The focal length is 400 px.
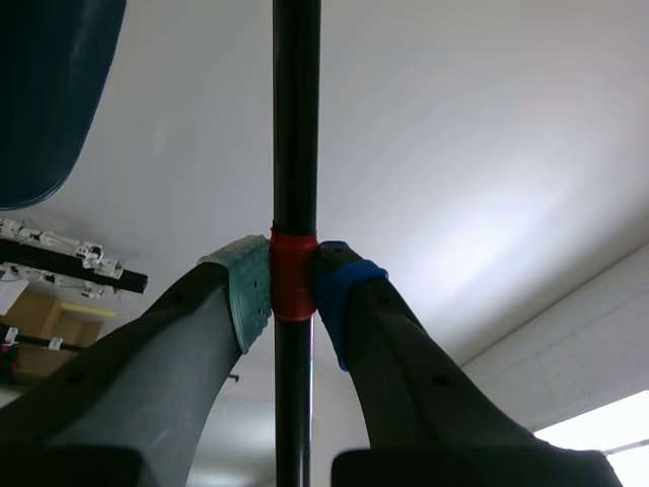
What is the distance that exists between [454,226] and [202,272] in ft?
4.74

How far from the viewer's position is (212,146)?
1.29 meters

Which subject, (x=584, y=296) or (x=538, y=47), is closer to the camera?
(x=538, y=47)

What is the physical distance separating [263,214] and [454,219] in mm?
701

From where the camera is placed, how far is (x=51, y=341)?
1.48 m

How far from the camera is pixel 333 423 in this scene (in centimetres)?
234.5

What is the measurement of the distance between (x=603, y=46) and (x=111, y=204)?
1660 millimetres

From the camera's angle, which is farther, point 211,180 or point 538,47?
point 211,180

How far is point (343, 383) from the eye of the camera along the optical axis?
8.107 ft

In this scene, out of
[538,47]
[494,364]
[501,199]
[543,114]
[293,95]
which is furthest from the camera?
[494,364]

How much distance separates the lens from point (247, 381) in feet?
7.25

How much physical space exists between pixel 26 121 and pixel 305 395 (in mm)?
476

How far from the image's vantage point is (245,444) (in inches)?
94.80

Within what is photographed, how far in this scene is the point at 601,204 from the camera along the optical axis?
1.33 meters

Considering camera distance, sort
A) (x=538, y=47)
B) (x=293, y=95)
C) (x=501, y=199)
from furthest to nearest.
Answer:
(x=501, y=199)
(x=538, y=47)
(x=293, y=95)

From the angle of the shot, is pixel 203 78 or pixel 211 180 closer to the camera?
pixel 203 78

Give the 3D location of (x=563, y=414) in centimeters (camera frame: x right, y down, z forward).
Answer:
(87.6, 65.4, 147.8)

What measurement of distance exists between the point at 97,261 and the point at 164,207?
36.2 centimetres

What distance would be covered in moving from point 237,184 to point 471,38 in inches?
33.47

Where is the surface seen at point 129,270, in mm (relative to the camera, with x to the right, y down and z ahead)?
(-915, 132, 1789)

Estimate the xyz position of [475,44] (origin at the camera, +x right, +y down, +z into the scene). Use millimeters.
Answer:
(371, -508, 1011)

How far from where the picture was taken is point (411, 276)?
5.468 ft

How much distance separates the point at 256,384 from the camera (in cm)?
221.6
